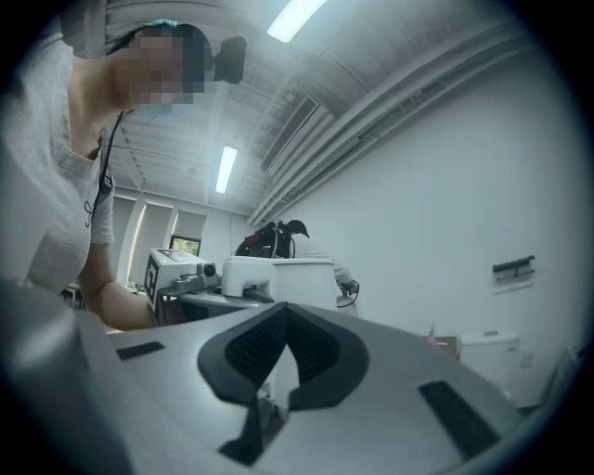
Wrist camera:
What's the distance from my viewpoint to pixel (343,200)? 153.4 centimetres
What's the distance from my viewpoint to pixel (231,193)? 265.3 centimetres
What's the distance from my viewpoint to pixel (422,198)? 84.0 centimetres
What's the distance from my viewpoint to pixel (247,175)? 220.0 centimetres
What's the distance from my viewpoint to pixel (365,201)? 129.4 centimetres
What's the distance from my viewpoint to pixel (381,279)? 103.1 centimetres
